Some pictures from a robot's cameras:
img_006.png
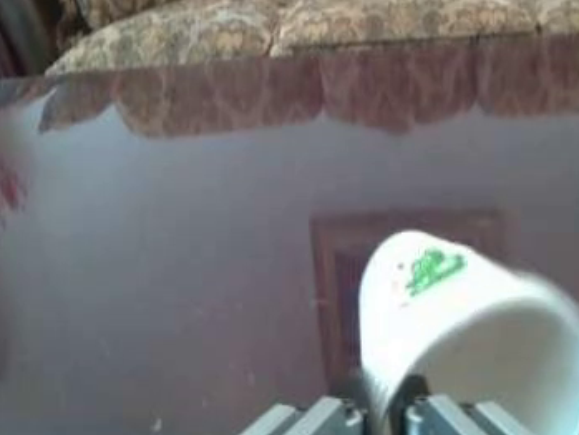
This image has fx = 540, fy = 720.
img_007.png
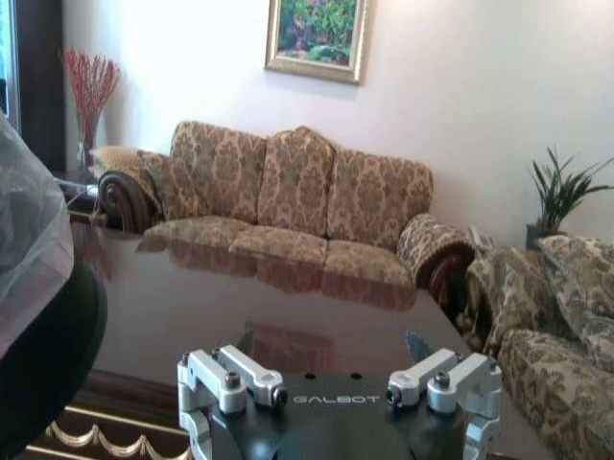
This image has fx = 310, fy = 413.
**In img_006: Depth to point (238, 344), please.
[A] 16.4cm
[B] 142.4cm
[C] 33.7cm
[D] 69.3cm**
C

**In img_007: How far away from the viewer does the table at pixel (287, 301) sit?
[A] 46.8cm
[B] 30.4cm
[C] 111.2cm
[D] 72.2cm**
C

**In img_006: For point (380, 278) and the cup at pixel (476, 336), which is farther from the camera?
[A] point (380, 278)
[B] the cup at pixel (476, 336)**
A

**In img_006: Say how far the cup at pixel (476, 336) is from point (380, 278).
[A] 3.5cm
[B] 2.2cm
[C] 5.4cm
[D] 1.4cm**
C

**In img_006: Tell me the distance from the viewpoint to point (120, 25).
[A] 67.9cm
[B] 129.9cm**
B

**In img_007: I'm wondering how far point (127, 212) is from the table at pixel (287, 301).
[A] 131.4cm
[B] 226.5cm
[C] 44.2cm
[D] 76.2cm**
A

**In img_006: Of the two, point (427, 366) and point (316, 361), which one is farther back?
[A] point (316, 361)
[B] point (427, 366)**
A

